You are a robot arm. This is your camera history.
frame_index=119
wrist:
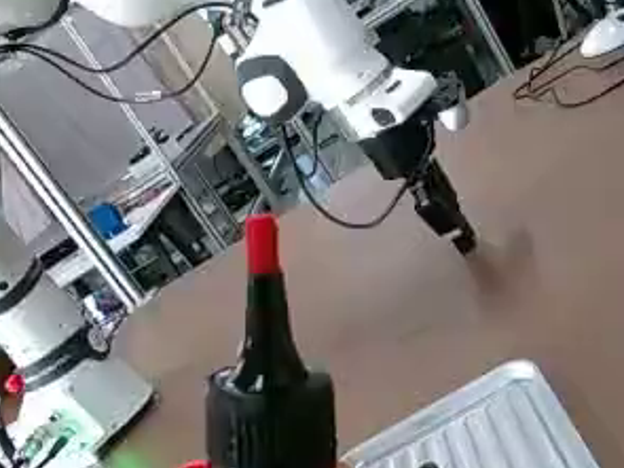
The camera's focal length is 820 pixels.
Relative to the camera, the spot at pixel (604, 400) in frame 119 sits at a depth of 586mm.
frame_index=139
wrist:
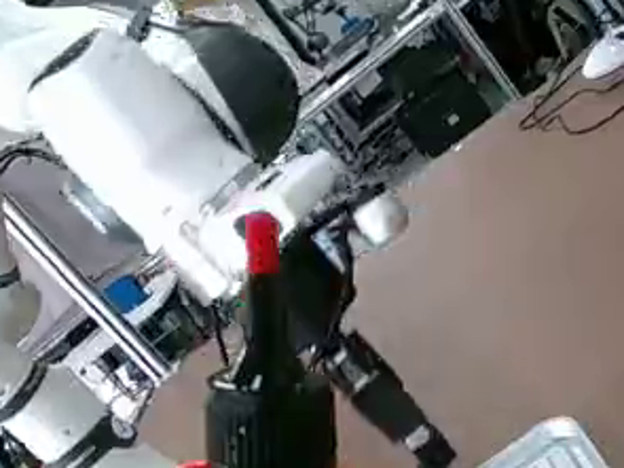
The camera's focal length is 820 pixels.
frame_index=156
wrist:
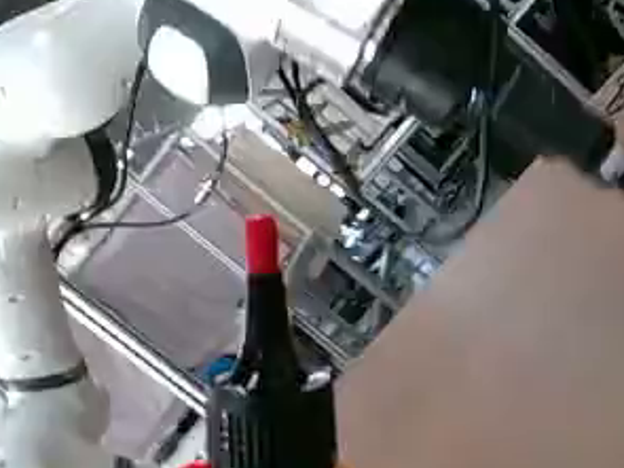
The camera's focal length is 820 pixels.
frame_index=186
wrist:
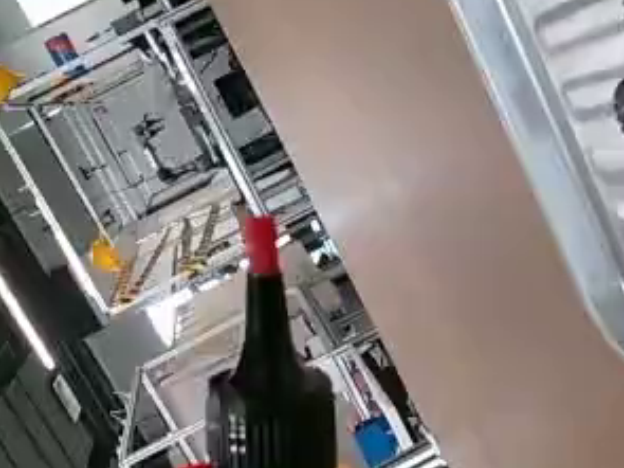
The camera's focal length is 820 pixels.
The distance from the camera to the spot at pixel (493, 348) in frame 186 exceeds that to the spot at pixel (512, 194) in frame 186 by 190mm.
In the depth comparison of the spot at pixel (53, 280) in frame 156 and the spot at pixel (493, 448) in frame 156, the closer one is the spot at pixel (493, 448) in frame 156.
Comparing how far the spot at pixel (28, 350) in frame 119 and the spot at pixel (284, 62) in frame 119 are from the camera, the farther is the spot at pixel (28, 350) in frame 119.
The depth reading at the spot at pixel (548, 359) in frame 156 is 810mm.
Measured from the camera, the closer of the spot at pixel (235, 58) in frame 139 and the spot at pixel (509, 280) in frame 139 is the spot at pixel (235, 58) in frame 139.
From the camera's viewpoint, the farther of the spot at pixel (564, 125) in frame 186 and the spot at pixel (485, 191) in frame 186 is the spot at pixel (485, 191) in frame 186.
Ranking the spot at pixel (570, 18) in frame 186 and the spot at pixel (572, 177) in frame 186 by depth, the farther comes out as the spot at pixel (572, 177) in frame 186.
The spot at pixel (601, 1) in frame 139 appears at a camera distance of 1499mm.
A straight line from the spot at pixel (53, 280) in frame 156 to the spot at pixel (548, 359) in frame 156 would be 528mm long.
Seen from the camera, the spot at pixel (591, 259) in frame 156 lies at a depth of 908mm.
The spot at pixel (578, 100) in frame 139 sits 1331mm from the camera.
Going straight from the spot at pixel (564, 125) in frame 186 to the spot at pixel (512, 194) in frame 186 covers 95mm.
